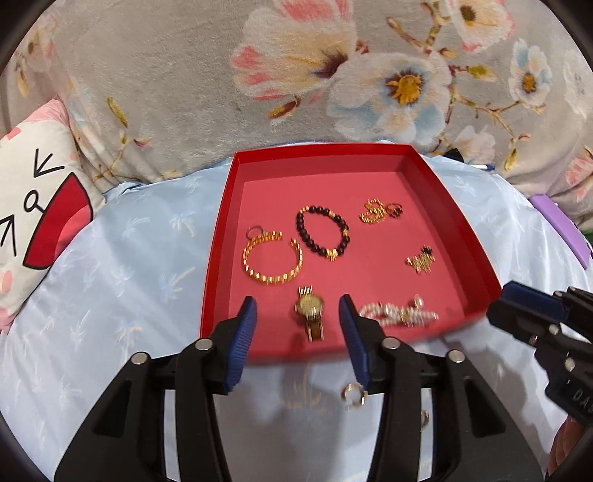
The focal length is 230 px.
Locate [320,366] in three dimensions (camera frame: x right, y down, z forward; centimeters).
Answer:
(1.8, 9.7, 15.6)

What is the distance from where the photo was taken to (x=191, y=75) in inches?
9.47

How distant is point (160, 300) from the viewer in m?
0.20

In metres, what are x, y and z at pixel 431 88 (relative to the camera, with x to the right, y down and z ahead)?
(0.220, -0.249, 0.262)

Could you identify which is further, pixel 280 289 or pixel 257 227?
pixel 257 227

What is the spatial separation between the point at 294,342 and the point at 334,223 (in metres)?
0.14

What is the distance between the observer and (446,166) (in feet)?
1.11

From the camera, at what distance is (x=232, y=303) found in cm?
19.4

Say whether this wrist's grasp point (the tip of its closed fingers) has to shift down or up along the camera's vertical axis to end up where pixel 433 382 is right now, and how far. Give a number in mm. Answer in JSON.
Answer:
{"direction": "down", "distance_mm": 16}

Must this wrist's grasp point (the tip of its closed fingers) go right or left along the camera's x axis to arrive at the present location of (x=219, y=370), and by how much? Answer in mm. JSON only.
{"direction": "left", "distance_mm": 26}

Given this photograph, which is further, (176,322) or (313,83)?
(313,83)

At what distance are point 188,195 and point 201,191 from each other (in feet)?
0.07

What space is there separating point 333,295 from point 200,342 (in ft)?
0.46

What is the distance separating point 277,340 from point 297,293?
46mm

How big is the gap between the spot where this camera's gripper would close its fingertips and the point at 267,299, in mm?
72

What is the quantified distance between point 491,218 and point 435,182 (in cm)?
13.8

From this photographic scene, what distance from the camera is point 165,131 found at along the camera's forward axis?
0.30m

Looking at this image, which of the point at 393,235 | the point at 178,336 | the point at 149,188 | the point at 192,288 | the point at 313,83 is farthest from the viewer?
the point at 149,188

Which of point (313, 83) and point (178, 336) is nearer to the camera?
point (178, 336)

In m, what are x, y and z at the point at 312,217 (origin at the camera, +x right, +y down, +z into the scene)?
(0.018, -0.026, 0.256)

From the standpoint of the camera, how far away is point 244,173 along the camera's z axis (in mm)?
294

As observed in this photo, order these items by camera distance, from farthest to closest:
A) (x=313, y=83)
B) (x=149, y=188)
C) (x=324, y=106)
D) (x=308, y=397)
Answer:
(x=149, y=188)
(x=324, y=106)
(x=313, y=83)
(x=308, y=397)

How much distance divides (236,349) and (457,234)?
231mm

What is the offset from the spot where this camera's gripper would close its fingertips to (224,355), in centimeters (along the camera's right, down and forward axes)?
(-2.7, 0.8, -5.7)

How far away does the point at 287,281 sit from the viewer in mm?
206

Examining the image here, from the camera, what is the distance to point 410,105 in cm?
29.4

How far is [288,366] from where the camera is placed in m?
0.16
